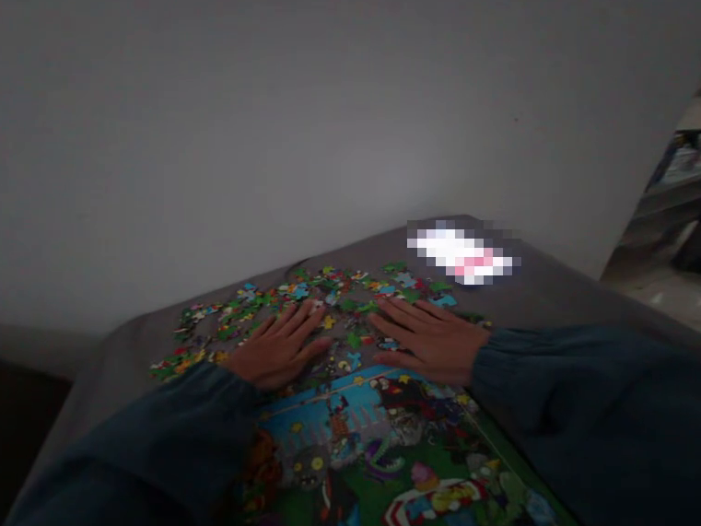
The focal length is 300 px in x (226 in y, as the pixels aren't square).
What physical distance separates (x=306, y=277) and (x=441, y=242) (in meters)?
0.23

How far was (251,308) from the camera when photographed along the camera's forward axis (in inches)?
18.20

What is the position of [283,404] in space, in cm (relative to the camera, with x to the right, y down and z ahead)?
(-7.4, 20.5, 31.9)

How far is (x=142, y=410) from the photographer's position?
224 mm

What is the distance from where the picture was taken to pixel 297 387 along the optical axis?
0.33m

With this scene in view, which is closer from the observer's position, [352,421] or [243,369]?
[352,421]

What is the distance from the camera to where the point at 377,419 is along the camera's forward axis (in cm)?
28.3

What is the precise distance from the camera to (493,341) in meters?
0.26

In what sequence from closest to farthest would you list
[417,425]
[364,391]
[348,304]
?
1. [417,425]
2. [364,391]
3. [348,304]

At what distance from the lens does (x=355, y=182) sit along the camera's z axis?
595mm

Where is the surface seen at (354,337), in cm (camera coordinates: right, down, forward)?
(0.5, 12.5, 37.1)

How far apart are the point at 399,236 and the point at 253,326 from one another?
0.31 meters

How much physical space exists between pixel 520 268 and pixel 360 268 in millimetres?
221

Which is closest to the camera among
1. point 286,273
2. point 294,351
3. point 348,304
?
point 294,351

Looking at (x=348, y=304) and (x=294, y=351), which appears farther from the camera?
(x=348, y=304)

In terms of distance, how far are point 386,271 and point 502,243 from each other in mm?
164

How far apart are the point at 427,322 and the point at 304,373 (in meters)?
0.16

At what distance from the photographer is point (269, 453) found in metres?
0.28

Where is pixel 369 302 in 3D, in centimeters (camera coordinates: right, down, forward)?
(2.6, 7.3, 41.2)

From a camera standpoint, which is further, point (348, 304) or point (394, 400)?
point (348, 304)

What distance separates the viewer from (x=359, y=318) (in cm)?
39.4

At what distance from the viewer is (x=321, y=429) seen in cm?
28.6

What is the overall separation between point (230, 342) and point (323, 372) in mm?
156
